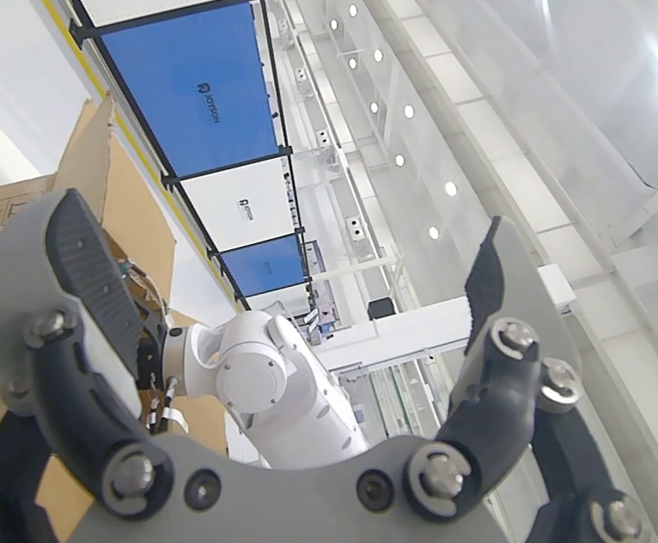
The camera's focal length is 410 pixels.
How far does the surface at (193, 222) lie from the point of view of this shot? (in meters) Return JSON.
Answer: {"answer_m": 3.938}
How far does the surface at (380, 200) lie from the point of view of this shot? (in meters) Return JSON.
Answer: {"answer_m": 7.301}
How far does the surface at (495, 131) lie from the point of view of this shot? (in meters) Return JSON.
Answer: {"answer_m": 5.563}
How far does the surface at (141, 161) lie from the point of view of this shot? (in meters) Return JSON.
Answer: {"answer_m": 2.805}
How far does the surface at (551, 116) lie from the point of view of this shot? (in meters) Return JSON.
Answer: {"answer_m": 4.931}
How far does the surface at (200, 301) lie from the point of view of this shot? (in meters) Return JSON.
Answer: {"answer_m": 3.885}
